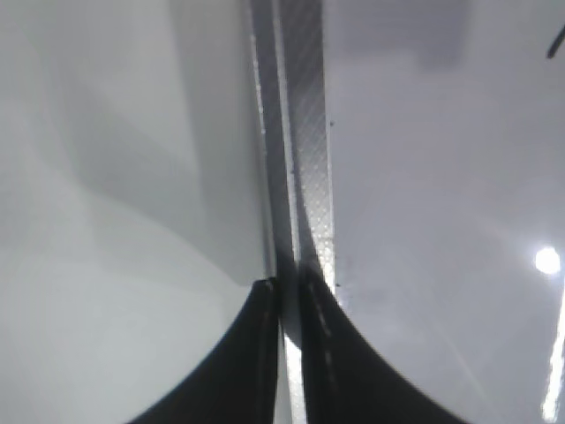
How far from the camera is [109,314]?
15.5 centimetres

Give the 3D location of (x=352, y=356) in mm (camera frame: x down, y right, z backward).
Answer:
(29, 13, -80)

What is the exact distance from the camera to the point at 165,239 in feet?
0.485

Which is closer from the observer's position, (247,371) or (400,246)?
(247,371)

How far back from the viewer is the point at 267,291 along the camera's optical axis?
10.6cm

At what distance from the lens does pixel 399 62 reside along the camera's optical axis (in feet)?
0.471

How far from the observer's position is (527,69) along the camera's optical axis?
151mm

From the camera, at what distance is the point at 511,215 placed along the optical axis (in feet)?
0.571

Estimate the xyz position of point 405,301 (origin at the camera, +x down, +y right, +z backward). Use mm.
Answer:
(44, 52, -183)

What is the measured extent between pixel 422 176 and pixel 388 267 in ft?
0.131

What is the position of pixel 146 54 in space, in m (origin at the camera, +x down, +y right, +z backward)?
(-0.041, -0.039, -0.126)

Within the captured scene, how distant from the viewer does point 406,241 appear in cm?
17.2

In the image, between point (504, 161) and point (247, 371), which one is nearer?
point (247, 371)

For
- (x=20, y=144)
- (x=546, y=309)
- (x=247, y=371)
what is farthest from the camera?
(x=546, y=309)

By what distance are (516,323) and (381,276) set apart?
72mm

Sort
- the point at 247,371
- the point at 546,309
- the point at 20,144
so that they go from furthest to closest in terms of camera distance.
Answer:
1. the point at 546,309
2. the point at 20,144
3. the point at 247,371

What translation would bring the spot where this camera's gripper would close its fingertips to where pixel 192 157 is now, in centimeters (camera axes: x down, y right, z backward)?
(-4.8, -3.1, -1.9)

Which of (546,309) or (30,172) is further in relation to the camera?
(546,309)

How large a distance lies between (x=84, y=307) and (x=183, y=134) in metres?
0.072

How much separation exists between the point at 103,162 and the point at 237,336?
7.7 centimetres

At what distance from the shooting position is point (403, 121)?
15.1 cm

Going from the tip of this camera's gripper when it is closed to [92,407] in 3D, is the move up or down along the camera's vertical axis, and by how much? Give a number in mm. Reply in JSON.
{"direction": "down", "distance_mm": 46}

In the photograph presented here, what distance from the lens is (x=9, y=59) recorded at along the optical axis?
12.1cm

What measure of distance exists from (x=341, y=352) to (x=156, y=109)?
90 mm

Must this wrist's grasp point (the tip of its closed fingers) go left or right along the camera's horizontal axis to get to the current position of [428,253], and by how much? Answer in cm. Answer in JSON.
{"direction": "right", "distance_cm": 5.6}

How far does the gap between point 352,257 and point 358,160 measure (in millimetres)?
40

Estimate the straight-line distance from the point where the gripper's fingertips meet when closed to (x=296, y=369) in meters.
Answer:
0.040
